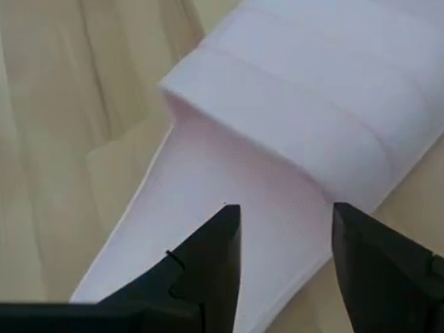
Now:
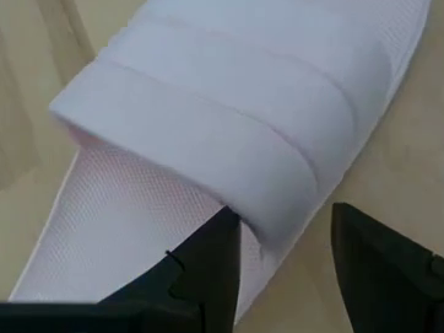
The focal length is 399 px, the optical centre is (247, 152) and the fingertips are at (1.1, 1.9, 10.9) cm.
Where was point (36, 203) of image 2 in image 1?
[143, 153]
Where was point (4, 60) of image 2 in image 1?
[118, 28]
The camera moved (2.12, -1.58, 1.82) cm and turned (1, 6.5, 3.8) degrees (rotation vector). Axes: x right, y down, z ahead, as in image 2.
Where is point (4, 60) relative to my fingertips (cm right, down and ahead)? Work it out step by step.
Same point in image 1: (118, 28)
Lens distortion: small
Without the rotation = (118, 28) rotated by (-1, -6.5, -3.8) degrees = (59, 41)
Disparity in x = 59 - 4 = 55 px
Pixels from centre = 59 - 247 = -188 px
Depth = (focal length * move right - pixels from centre * move ahead) / disparity = (399 * 2.12 - (-188) * 1.82) / 55 = (845.88 - (-342.16)) / 55 = 1188.04 / 55 = 21.6 cm
Right of the camera = (x - centre x) * depth / focal length = (4 - 247) * 21.6 / 399 = -13.2 cm
Down from the camera = (y - centre y) * depth / focal length = (60 - 152) * 21.6 / 399 = -5.0 cm
Offset = (right, down, depth) - fingertips = (-13.2, -5.0, 21.6) - (1.1, 1.9, 10.9) = (-14.3, -6.9, 10.7) cm
Between the fingers? no
